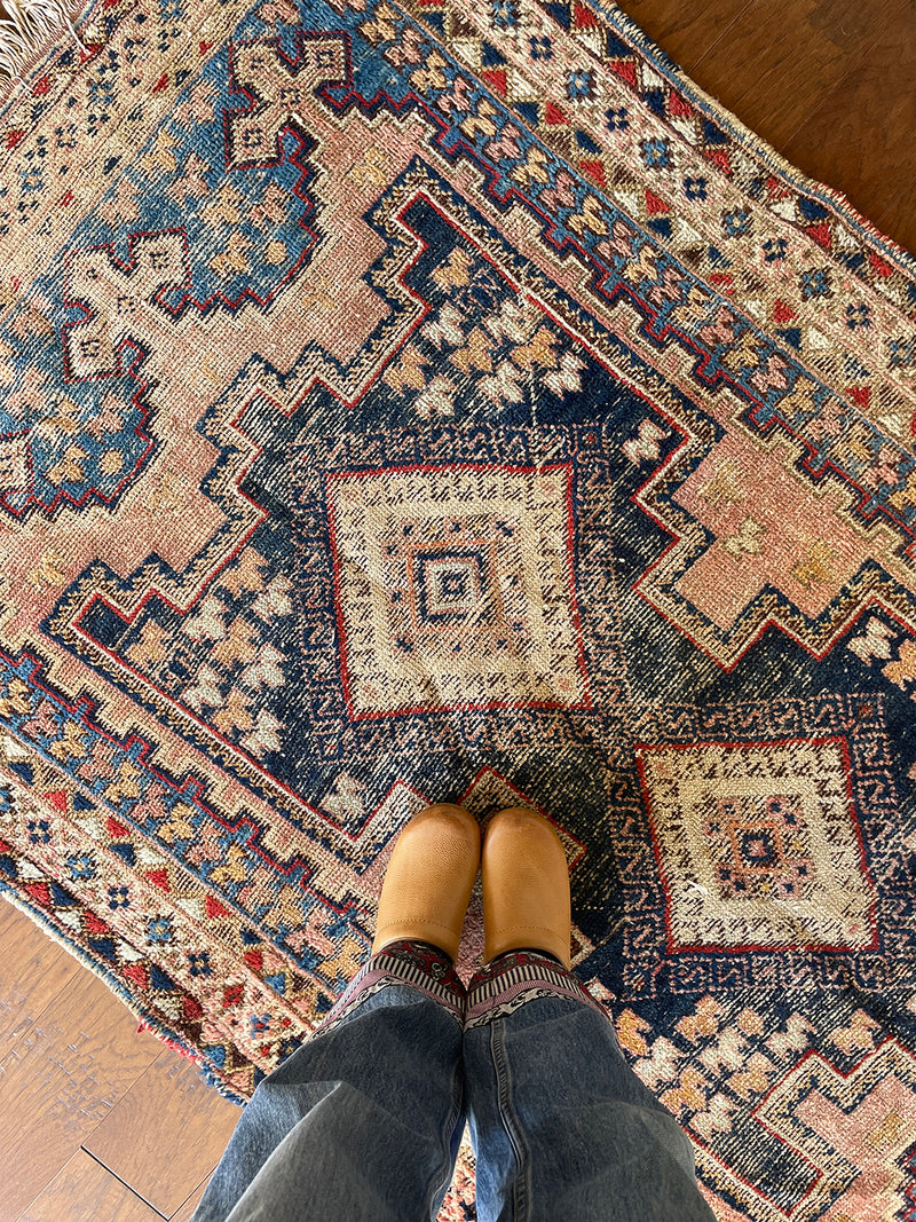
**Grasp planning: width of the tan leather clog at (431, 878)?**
approximately 9.2 centimeters

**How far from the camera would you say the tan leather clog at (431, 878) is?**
approximately 105.7 centimeters

